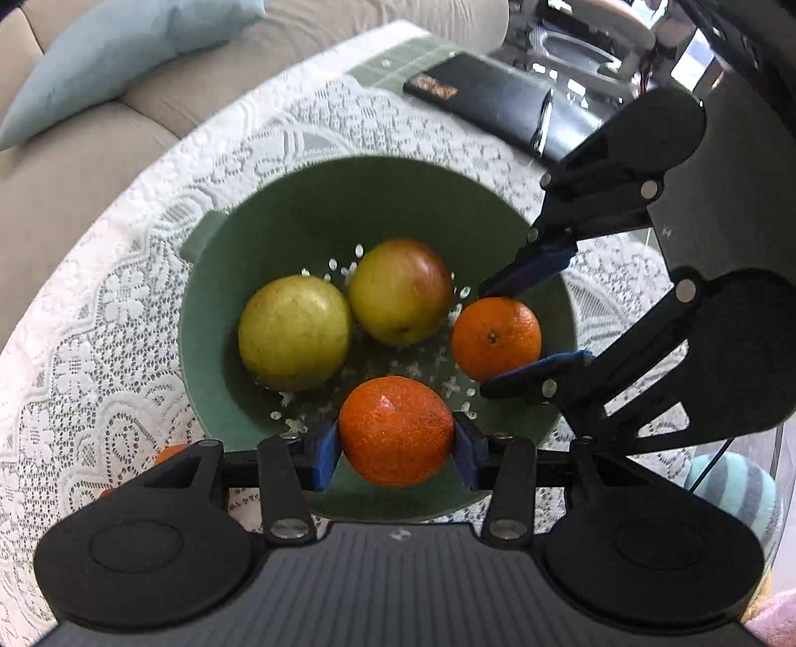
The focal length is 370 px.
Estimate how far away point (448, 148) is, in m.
0.324
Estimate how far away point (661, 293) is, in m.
0.293
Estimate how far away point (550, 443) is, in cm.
23.3
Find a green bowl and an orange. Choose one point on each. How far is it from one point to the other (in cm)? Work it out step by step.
Green bowl: pixel (313, 221), depth ≈ 21.8 cm
Orange: pixel (396, 425), depth ≈ 13.2 cm
Gap across the image ≈ 11.5 cm
Depth gap = 21.8 − 13.2 = 8.6 cm
Straight-line distance = √(gap across the image² + depth gap²) = √(11.5² + 8.6²) = 14.4 cm
